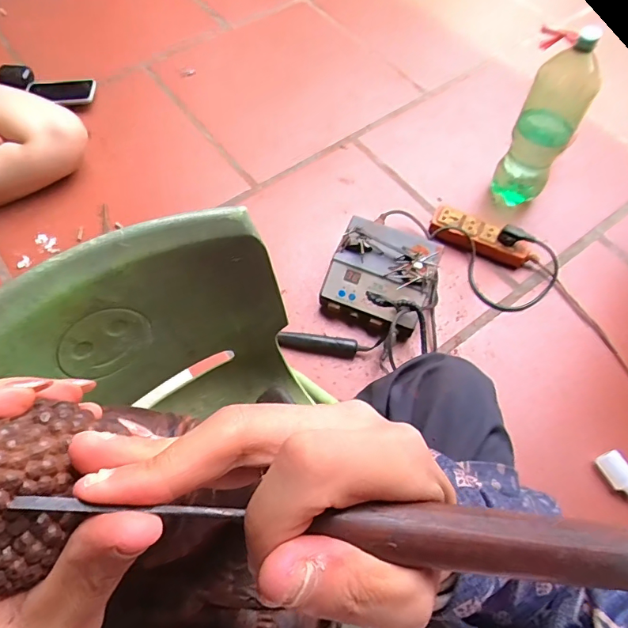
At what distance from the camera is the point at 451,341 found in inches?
31.57

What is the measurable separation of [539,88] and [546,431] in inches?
21.62

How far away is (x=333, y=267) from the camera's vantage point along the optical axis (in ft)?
2.605

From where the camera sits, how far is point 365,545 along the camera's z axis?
132mm

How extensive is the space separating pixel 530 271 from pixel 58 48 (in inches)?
46.25

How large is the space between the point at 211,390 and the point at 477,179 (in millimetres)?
724

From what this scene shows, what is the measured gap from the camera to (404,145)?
1021 millimetres

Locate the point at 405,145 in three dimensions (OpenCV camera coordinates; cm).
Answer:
(20.2, -37.3, 102.2)

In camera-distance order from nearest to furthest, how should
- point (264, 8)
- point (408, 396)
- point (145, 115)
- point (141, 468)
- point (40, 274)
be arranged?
1. point (141, 468)
2. point (40, 274)
3. point (408, 396)
4. point (145, 115)
5. point (264, 8)

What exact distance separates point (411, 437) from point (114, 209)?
0.954 meters

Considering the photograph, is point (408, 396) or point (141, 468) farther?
point (408, 396)

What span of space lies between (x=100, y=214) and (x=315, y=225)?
0.435m

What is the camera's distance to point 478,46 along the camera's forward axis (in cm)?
113.6

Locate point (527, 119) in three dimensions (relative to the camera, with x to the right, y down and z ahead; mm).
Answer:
(362, -330, 785)

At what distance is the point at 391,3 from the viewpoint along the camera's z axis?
120.1 centimetres

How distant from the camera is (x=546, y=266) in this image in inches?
32.27

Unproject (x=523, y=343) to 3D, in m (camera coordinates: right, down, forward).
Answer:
(0.359, 0.051, 0.795)

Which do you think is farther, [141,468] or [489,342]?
[489,342]

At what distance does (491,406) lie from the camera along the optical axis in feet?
1.706

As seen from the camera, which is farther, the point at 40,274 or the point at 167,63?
the point at 167,63

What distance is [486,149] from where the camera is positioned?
1009 mm

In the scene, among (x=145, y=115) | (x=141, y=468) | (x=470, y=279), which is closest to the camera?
(x=141, y=468)

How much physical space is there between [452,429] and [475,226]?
0.482 meters
